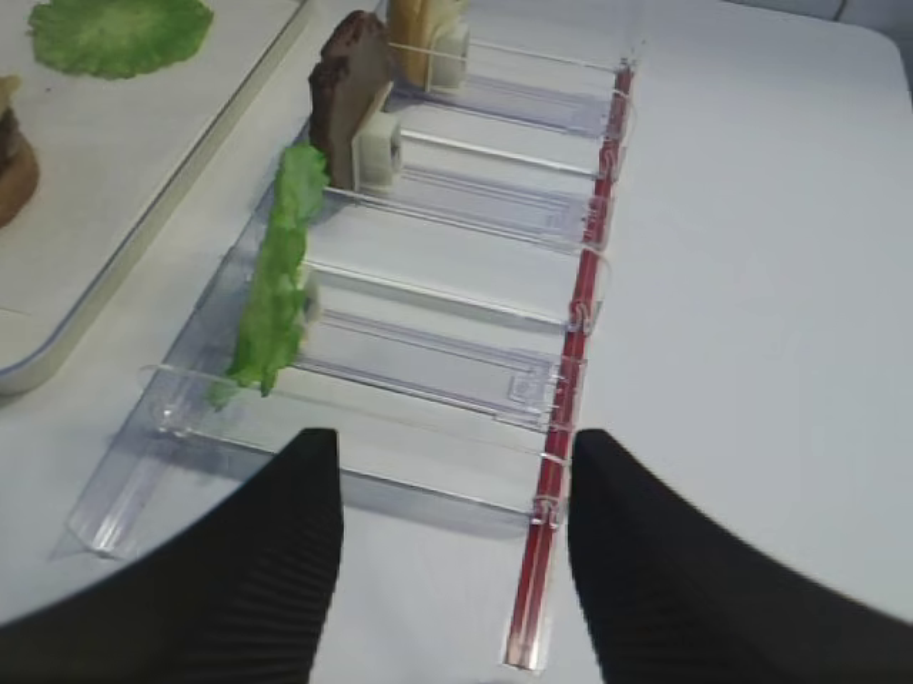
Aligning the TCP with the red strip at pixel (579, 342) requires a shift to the right.
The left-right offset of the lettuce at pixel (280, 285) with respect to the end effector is 2.5in left.
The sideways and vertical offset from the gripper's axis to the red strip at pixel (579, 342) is 2.5in right and 2.8in down.
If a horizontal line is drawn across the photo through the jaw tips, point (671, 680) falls below it.
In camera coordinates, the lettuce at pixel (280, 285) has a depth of 9.7in.
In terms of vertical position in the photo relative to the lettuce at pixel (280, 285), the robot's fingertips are further down.
